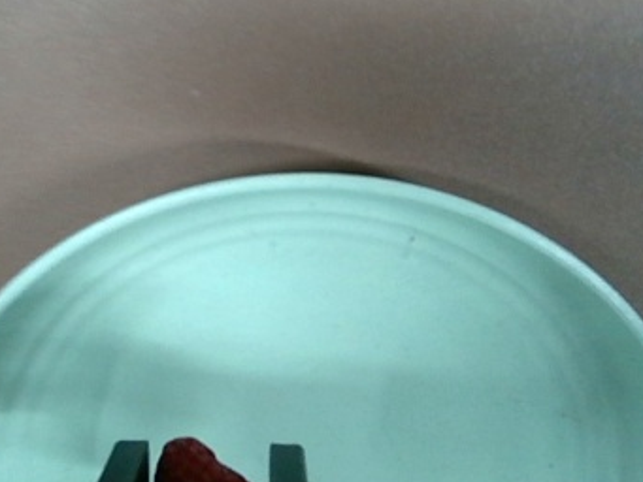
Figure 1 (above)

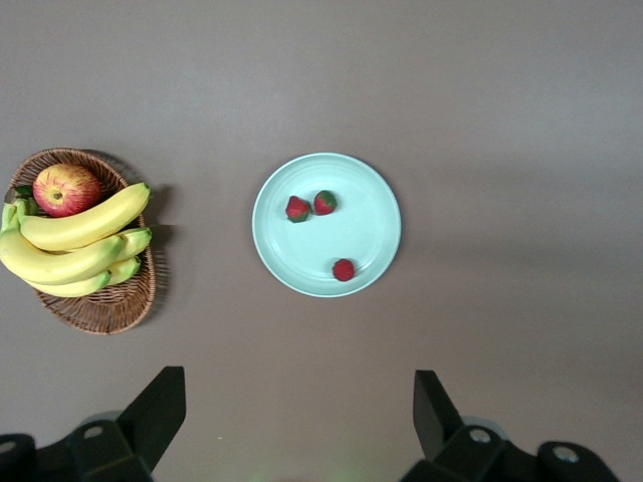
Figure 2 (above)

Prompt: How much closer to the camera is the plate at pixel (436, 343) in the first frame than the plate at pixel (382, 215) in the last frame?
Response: 34.0 cm

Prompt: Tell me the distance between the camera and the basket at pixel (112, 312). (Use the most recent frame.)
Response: 60.6 cm

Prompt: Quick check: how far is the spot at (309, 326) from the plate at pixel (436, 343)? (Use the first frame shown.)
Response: 3.2 cm

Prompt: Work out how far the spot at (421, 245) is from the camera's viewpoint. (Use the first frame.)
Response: 17.7 cm

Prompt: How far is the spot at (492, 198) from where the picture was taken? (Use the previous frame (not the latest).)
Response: 18.5 cm

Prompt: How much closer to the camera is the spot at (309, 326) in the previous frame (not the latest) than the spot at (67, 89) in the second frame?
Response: 34.7 cm

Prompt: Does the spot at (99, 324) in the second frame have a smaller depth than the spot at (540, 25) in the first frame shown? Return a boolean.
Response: false

